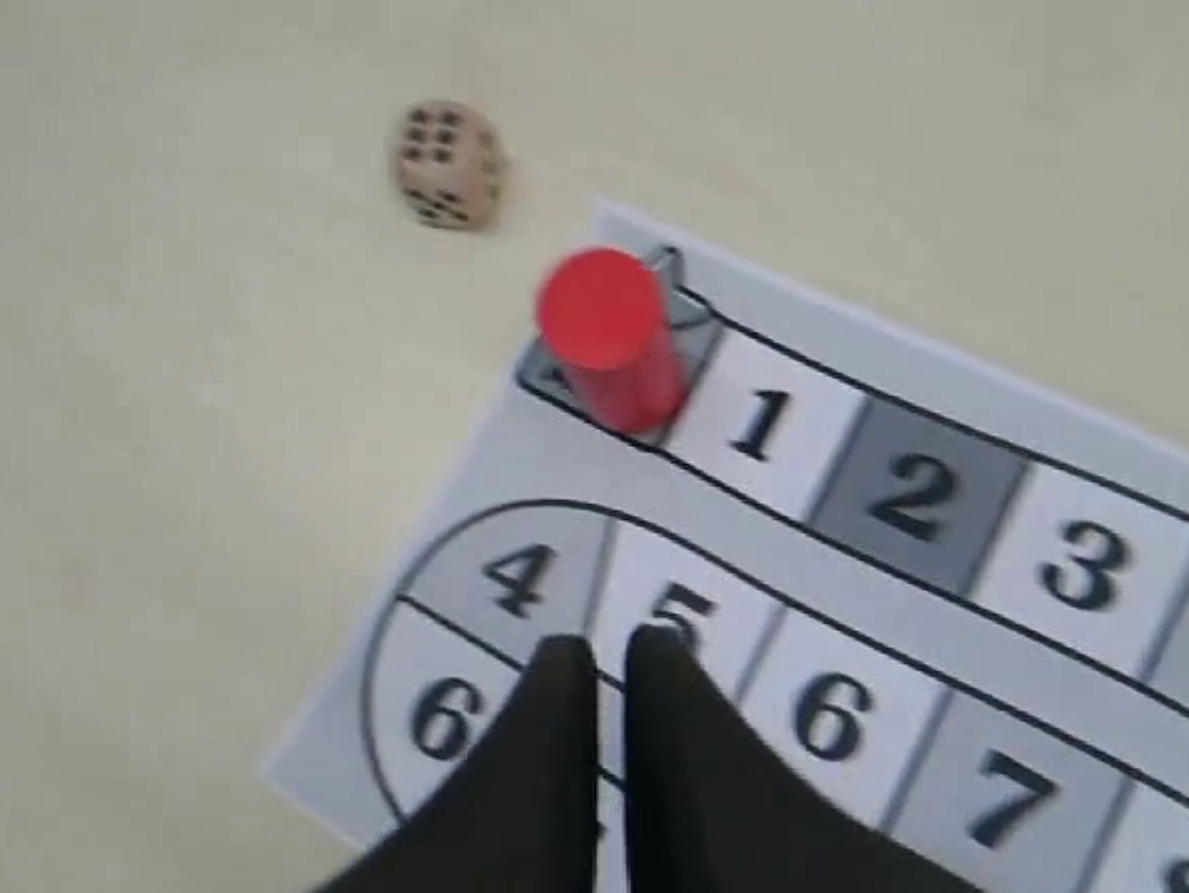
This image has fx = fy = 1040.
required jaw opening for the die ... 1.4 in
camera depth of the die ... 12.7 in
